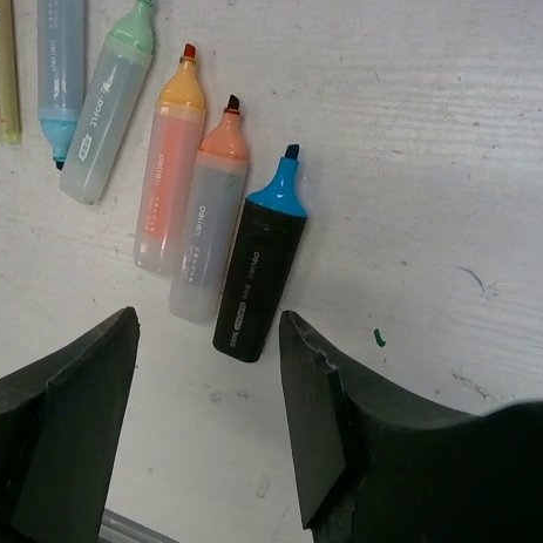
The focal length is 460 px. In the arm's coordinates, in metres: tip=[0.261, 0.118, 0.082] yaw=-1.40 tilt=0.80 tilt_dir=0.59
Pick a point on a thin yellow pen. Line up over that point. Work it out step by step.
Thin yellow pen: at (0, 6)
Where the gripper would land: (261, 286)
Gap right in the picture ≈ -0.141 m
Gap up in the picture ≈ 0.133 m
Picture right, in the arm's axes = (cos(yaw), sin(yaw)) = (cos(-1.40), sin(-1.40)) = (0.170, -0.985)
Picture up, in the arm's axes = (-sin(yaw), cos(yaw)) = (0.985, 0.170)
Move = gap right * picture right + gap up * picture up = -0.141 * (0.170, -0.985) + 0.133 * (0.985, 0.170) = (0.107, 0.161) m
Goal = tip + move = (0.261, 0.118) + (0.107, 0.161) = (0.368, 0.279) m
Distance to move = sqrt(0.107^2 + 0.161^2) = 0.193 m
Lined up already (within 0.02 m)? 0.193 >= 0.02, so no
